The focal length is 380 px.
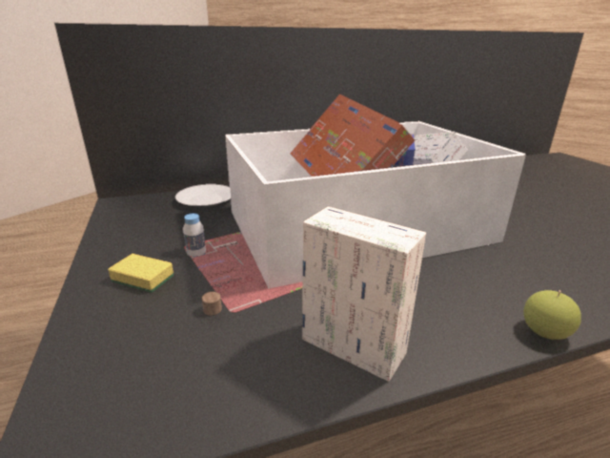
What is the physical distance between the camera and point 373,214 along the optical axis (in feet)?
2.547

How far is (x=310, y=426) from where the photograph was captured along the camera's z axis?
493 mm

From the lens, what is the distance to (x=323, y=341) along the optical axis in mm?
608

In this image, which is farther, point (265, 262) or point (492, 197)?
point (492, 197)

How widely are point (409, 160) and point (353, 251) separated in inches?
19.54

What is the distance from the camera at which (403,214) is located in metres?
0.804

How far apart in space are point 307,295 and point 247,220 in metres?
0.343

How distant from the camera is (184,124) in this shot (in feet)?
4.046

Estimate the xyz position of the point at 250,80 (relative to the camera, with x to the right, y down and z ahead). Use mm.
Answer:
(-178, -480, 1241)

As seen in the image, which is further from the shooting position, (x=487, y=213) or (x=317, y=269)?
(x=487, y=213)

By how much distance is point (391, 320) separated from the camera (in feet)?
1.688

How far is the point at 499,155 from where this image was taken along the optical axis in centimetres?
91.1

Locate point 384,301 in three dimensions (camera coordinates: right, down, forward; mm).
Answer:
(106, 97, 510)

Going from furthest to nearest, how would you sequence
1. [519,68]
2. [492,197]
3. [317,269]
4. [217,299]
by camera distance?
[519,68] → [492,197] → [217,299] → [317,269]

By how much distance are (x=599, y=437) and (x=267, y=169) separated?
5.169 feet

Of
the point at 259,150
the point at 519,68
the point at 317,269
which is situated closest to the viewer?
the point at 317,269

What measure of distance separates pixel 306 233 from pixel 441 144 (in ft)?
1.782

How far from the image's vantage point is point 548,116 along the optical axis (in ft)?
5.594

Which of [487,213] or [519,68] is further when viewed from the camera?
[519,68]

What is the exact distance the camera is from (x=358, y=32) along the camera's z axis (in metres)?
1.287

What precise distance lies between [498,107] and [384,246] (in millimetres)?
1423

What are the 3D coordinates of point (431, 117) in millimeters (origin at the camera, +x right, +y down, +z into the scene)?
(500, -440, 1515)

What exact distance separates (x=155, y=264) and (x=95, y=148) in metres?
0.613
